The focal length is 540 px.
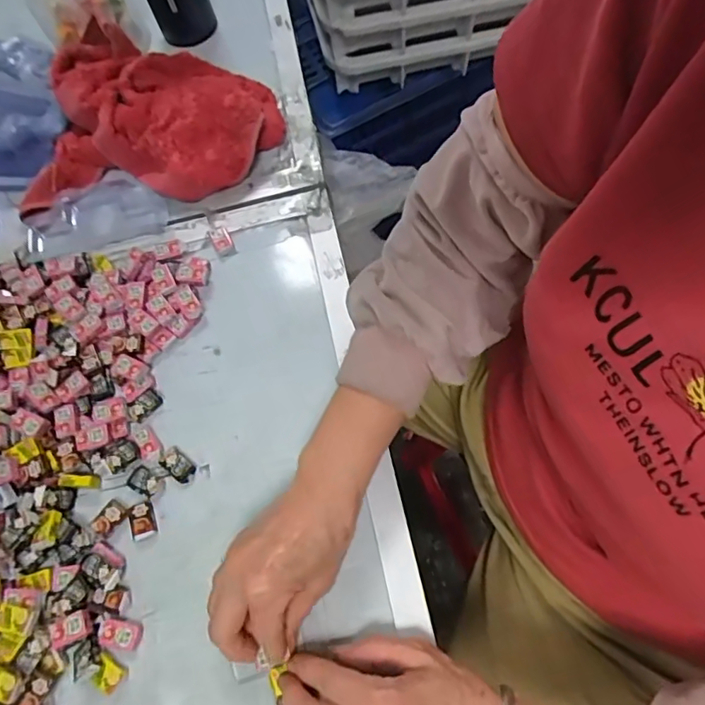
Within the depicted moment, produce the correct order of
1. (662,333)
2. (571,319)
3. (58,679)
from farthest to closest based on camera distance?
(58,679), (571,319), (662,333)

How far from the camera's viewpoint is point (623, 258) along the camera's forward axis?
0.741 feet

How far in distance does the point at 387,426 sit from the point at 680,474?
17.6 cm

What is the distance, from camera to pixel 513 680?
0.410 metres

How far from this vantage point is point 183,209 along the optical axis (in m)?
0.508

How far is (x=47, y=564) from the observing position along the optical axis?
402 mm

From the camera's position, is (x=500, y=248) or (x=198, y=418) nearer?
(x=500, y=248)

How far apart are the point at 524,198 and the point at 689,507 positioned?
173 mm

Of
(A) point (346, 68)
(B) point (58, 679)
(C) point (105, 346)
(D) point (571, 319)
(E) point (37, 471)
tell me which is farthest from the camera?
(A) point (346, 68)

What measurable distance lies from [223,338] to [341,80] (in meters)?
0.545

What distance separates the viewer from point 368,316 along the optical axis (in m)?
0.363

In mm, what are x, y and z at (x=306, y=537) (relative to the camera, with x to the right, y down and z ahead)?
(-28, 115, 331)

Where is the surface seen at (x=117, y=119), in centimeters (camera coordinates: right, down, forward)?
(-22.5, -22.3, 51.2)

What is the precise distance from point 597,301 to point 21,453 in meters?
0.420

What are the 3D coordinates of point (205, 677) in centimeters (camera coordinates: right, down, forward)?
(-10.2, 22.4, 36.8)

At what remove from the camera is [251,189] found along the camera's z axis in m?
0.513

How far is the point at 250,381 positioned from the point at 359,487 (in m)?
0.146

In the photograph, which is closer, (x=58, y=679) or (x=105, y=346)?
(x=58, y=679)

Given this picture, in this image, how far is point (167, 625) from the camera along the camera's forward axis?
382 millimetres

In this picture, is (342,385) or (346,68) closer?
(342,385)

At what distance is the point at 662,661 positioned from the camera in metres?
0.375

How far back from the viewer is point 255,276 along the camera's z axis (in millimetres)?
484

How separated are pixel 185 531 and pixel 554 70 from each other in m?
0.379
